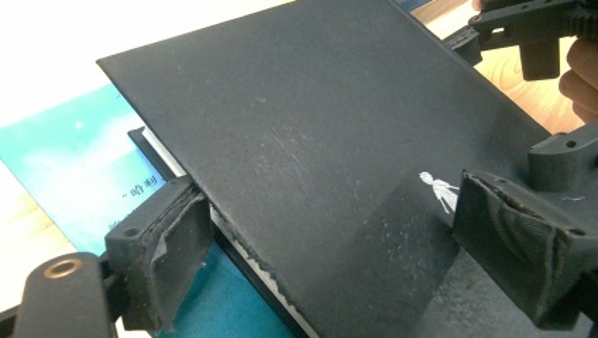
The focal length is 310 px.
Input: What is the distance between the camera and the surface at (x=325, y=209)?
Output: 8.7 centimetres
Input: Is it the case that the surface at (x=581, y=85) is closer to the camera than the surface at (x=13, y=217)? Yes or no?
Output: no
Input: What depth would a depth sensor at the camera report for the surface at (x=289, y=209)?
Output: 8.4 centimetres
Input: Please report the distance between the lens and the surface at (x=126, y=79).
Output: 9.2 centimetres
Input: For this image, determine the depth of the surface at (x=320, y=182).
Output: 9.1 centimetres
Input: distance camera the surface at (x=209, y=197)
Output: 8.0 centimetres
